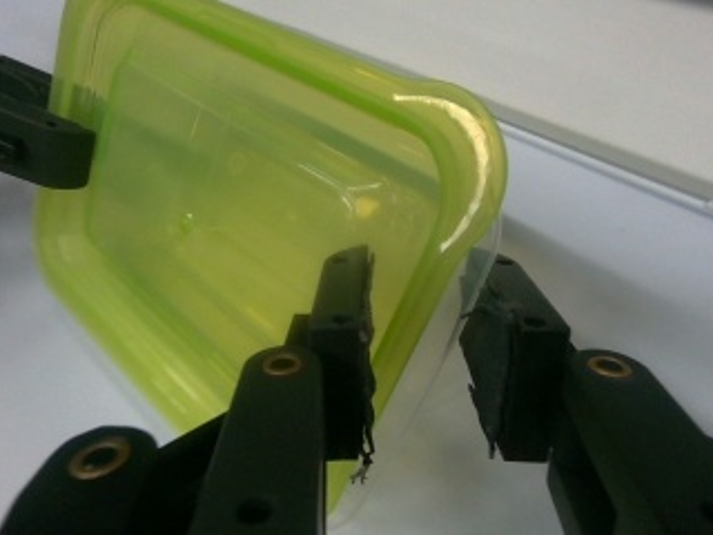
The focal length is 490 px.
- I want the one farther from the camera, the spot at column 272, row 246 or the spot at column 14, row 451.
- Between the spot at column 14, row 451 and the spot at column 272, row 246, the one that lies farther from the camera is the spot at column 14, row 451.
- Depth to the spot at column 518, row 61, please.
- The spot at column 518, row 61 sits 19.4 centimeters from the camera.
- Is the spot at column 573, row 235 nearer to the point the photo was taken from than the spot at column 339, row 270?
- nope
